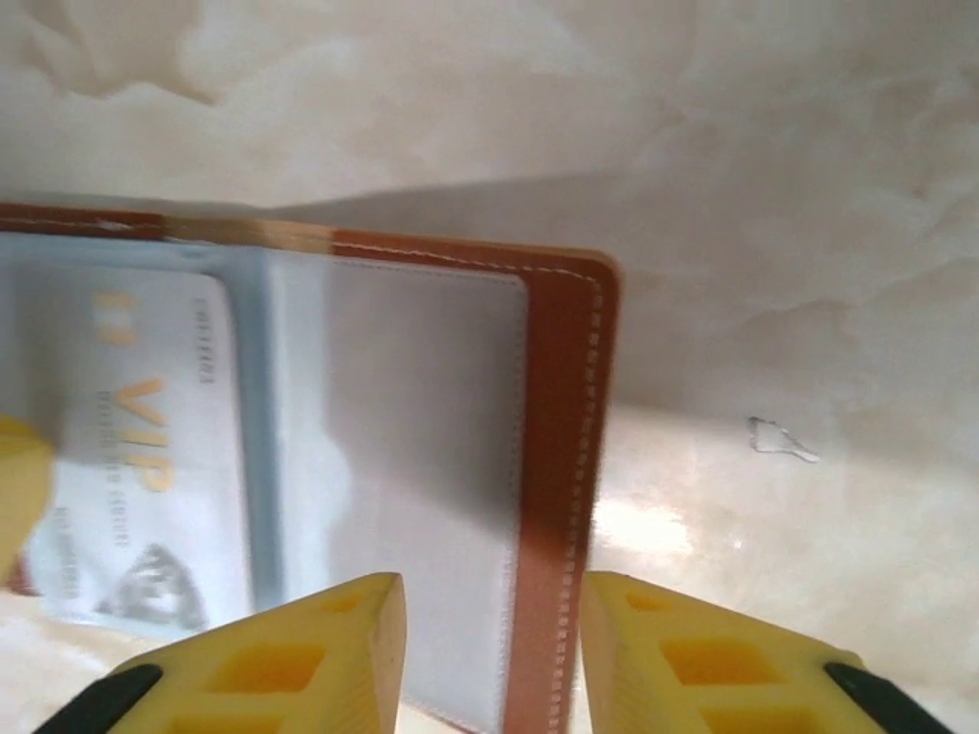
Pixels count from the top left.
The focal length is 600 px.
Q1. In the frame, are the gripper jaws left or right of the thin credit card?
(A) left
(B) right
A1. B

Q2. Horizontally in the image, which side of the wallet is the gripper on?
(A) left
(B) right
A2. B

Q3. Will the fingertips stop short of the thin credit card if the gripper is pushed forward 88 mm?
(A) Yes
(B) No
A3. B

